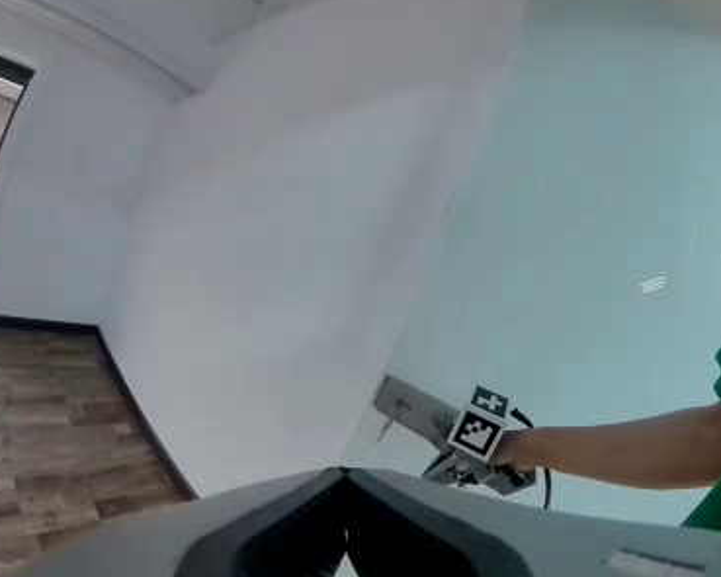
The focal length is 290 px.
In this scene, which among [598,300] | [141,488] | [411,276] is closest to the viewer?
[598,300]

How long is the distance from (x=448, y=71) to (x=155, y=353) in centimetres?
175.8

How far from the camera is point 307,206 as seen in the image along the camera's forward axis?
0.966 m

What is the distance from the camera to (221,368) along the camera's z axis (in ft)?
3.363

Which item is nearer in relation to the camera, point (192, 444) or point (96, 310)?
point (192, 444)

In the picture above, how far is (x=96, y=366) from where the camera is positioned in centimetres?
156.1

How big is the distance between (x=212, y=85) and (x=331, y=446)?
2224 millimetres

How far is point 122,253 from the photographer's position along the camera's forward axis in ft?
6.094

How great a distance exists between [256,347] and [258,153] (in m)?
0.817

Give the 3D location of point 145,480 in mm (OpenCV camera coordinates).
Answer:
(-991, 861, 988)

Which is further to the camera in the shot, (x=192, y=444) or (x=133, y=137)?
(x=133, y=137)

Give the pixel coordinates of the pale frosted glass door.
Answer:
(600, 225)

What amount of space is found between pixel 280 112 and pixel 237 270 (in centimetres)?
71.5

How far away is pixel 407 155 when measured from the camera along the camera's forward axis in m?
0.823

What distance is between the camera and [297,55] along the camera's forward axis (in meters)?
1.236

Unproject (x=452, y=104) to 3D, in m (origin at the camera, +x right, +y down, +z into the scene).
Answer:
(0.268, -0.540, 0.789)

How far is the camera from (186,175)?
1503 mm

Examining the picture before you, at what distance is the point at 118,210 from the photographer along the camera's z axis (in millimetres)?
1807
